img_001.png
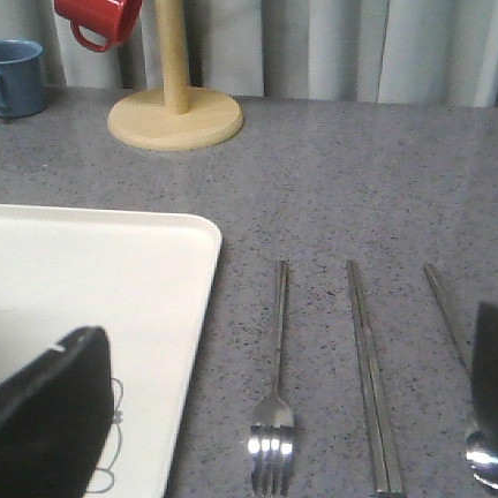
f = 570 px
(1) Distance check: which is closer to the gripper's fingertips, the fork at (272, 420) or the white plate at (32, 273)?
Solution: fork
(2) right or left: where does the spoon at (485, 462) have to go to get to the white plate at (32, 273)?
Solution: left
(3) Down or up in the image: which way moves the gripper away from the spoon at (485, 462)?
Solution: up
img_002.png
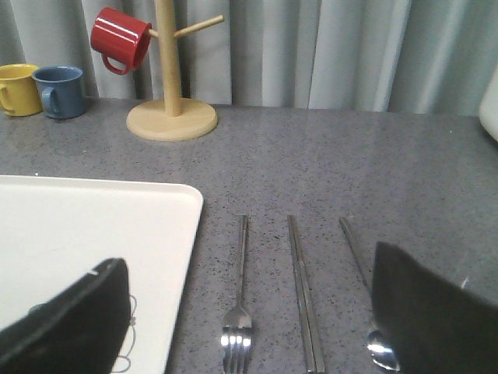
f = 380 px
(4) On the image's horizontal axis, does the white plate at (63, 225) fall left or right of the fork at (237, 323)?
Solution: left
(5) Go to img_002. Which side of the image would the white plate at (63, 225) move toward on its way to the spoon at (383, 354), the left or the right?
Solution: right
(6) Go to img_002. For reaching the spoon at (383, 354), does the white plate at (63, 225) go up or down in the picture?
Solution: down
